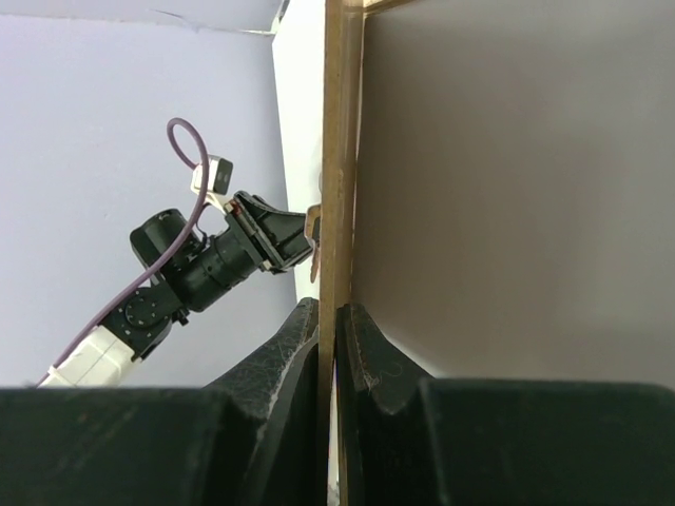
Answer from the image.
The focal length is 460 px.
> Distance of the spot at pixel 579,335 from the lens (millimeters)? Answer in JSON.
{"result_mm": 233}
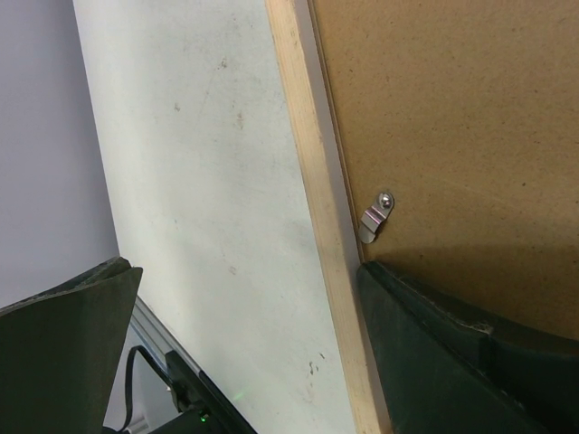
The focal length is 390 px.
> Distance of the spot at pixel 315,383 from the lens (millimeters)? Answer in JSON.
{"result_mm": 224}
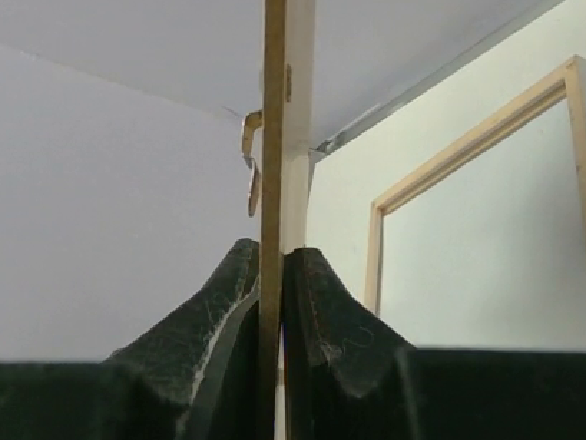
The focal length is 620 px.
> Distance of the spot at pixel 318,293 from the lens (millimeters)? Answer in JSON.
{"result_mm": 106}
